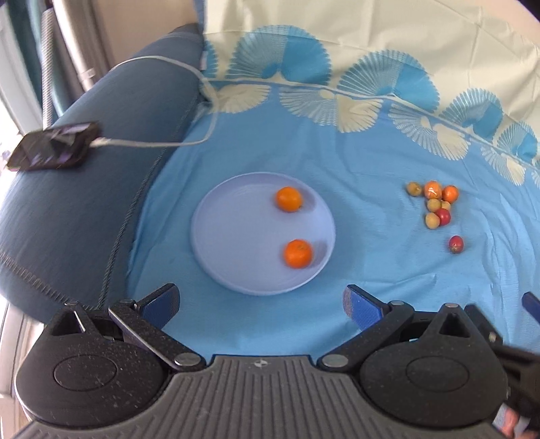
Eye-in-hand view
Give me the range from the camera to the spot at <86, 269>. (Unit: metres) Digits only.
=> 0.233
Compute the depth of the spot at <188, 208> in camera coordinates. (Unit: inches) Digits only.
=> 14.6
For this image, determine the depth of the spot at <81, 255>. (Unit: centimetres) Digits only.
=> 22.8
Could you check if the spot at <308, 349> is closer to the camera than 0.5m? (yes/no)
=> Yes
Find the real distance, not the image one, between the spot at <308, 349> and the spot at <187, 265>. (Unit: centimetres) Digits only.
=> 18.7
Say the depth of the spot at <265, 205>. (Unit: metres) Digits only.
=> 0.370
